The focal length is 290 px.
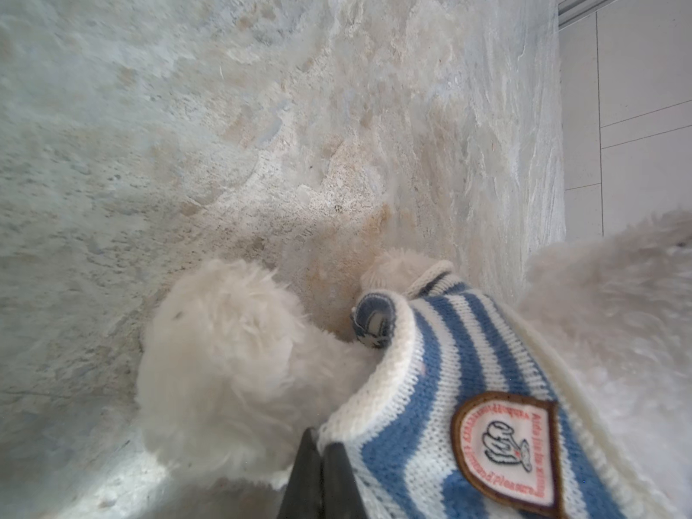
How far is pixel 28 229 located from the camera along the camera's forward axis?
0.280 ft

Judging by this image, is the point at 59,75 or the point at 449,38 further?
the point at 449,38

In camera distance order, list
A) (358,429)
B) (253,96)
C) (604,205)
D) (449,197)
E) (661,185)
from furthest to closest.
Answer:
(604,205) > (661,185) > (449,197) > (253,96) > (358,429)

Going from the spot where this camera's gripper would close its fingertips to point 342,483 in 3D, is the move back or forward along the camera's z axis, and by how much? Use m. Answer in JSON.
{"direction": "back", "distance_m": 0.025}

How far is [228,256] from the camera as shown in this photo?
0.431 ft

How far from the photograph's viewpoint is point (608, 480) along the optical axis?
9.5cm

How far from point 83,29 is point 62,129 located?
36 millimetres

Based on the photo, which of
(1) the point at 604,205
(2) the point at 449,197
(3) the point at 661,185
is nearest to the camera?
(2) the point at 449,197

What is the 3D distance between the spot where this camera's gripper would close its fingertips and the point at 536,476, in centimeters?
6.9

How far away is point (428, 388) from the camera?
0.324 feet

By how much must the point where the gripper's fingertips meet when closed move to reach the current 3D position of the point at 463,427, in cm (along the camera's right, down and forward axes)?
(4.7, -0.5, 0.5)

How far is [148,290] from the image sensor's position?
0.353ft

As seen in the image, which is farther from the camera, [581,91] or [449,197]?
[581,91]

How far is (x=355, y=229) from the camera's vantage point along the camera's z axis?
0.192 meters

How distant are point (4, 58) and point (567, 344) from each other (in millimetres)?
218

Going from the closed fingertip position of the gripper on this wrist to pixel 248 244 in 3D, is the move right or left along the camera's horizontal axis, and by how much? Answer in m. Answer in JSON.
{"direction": "left", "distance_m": 0.039}

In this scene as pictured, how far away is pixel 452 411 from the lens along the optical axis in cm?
9.8

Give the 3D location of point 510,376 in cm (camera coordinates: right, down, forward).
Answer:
(5.9, 4.0, 10.8)

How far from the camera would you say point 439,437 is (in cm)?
9.3

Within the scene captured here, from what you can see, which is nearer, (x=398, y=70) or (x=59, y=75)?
(x=59, y=75)

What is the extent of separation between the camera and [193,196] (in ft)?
0.400

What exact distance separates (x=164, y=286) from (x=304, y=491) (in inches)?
3.56

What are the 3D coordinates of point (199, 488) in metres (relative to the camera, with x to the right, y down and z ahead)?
(-0.064, 0.093, 0.115)

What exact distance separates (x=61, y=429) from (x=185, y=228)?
0.257ft

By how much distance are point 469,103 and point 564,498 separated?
320 millimetres

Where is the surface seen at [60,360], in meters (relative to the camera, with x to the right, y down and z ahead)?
(-0.097, 0.032, 0.088)

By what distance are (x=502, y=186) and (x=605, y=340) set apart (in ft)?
0.975
